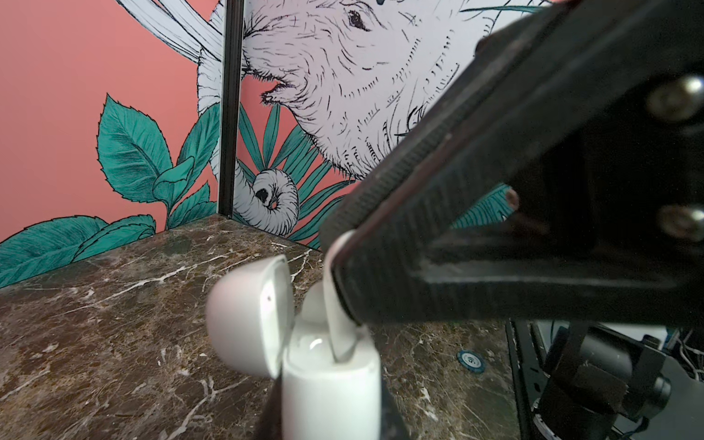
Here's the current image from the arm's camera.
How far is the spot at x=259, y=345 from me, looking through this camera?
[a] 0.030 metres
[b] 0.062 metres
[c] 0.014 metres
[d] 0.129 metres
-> [b]
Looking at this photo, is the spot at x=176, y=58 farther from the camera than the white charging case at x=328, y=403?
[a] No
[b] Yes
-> [b]
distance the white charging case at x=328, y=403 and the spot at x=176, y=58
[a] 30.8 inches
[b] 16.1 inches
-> [a]
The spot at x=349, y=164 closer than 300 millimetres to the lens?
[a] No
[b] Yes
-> [a]
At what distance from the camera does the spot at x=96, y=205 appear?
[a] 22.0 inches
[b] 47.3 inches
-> [a]
